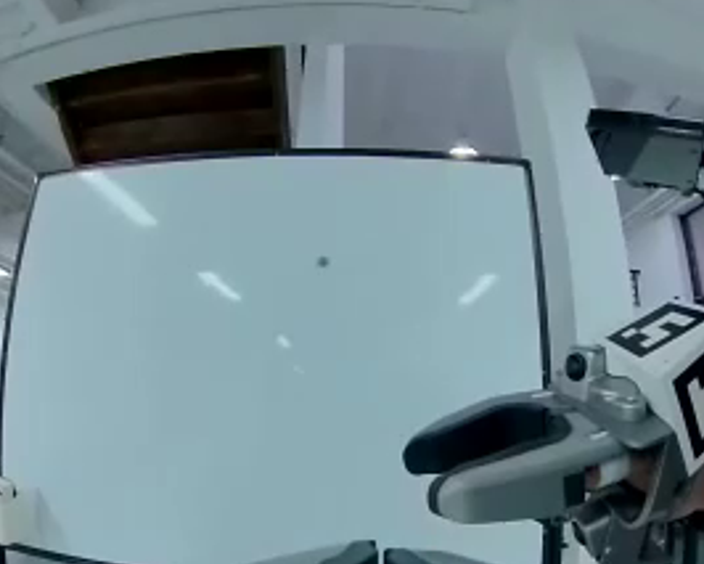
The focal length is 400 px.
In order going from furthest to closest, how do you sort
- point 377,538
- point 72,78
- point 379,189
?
1. point 72,78
2. point 379,189
3. point 377,538

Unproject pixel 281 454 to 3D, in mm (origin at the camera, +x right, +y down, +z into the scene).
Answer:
(-132, 310, 676)

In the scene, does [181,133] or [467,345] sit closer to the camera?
[467,345]

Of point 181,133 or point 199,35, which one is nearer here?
point 199,35

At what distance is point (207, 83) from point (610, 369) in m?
2.118

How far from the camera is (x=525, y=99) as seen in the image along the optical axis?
1429 millimetres

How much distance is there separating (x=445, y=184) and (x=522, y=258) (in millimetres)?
225

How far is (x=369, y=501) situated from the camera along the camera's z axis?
0.646 m

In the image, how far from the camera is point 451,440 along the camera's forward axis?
23.6 cm

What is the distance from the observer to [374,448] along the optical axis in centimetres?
67.7

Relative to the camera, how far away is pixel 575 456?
0.546ft

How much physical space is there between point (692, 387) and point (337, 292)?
2.124 feet

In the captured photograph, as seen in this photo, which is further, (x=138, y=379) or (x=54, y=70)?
(x=54, y=70)

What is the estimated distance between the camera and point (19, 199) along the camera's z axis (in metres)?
2.720

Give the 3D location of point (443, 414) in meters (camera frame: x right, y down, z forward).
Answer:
(0.169, 0.243, 0.695)

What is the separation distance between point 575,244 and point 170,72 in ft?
6.490

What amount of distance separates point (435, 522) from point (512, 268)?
1.717ft

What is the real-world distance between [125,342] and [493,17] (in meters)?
1.702

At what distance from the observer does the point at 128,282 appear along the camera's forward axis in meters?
0.789

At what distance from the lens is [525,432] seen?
22.9 centimetres

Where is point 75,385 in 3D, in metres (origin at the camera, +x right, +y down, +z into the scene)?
(-0.576, 0.193, 0.722)

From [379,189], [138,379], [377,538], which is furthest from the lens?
[379,189]

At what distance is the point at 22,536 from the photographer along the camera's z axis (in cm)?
59.2
